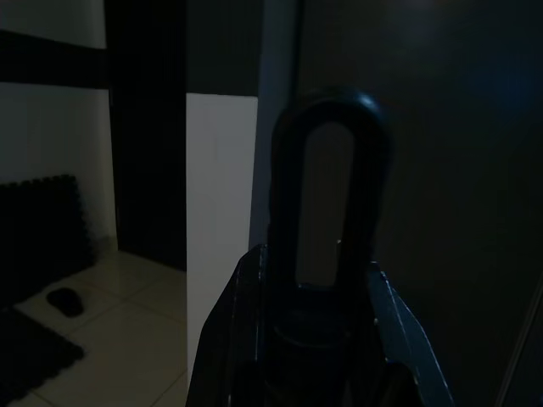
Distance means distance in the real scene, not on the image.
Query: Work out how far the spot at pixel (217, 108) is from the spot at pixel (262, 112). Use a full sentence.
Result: Taking depth into account, the spot at pixel (217, 108) and the spot at pixel (262, 112) are 0.091 meters apart.
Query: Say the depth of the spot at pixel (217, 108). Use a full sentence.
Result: The z-distance from the camera to the spot at pixel (217, 108) is 0.690 meters.
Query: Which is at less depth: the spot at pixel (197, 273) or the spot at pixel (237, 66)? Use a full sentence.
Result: For the spot at pixel (197, 273) versus the spot at pixel (237, 66), closer to the camera is the spot at pixel (237, 66).
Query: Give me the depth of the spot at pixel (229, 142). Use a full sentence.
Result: Judging by eye, the spot at pixel (229, 142) is 0.698 meters from the camera.
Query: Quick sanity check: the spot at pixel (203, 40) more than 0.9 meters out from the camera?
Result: No.
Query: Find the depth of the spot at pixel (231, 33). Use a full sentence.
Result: The z-distance from the camera to the spot at pixel (231, 33) is 0.637 meters.
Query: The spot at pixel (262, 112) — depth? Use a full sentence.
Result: The spot at pixel (262, 112) lies at roughly 0.677 meters from the camera.
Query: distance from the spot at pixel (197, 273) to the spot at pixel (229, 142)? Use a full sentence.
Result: Measured point to point, the spot at pixel (197, 273) and the spot at pixel (229, 142) are 0.329 meters apart.
